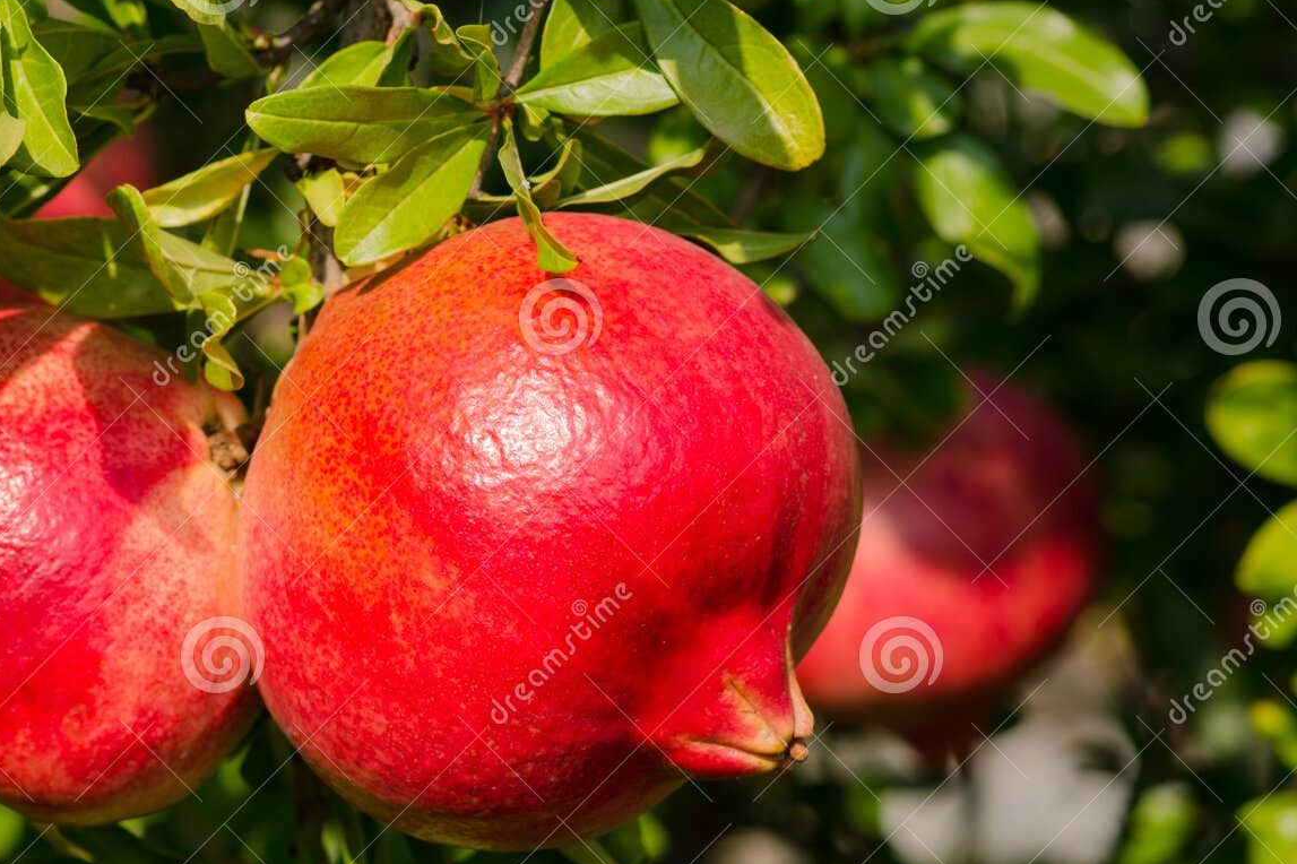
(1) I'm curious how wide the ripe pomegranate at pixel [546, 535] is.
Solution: About 0.094 m.
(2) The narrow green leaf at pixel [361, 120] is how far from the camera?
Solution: I'd say 0.382 m.
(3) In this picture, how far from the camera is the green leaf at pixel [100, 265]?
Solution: Maybe 0.411 m.
